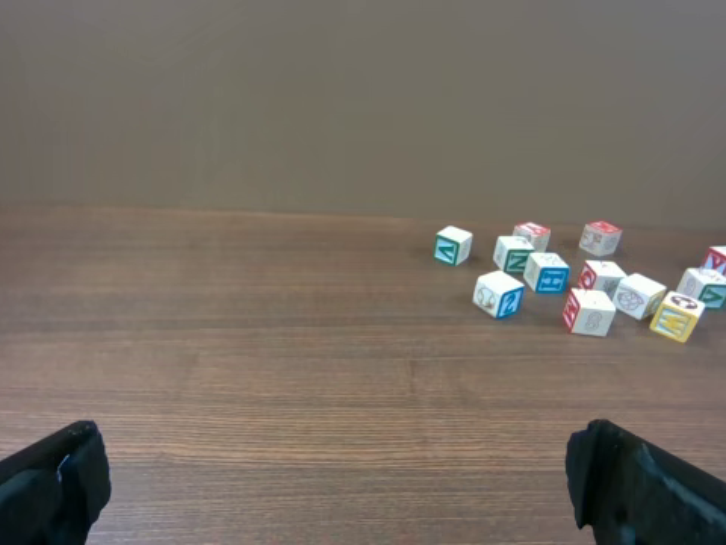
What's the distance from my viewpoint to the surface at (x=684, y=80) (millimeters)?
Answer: 570 mm
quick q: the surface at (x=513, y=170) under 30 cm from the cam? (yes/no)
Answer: No
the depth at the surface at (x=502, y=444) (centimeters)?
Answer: 32.2 cm
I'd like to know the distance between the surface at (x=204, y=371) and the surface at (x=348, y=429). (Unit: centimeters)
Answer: 11.7 cm
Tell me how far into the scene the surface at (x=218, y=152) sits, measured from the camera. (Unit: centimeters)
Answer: 58.1 cm
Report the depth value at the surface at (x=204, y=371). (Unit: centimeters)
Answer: 35.8 cm
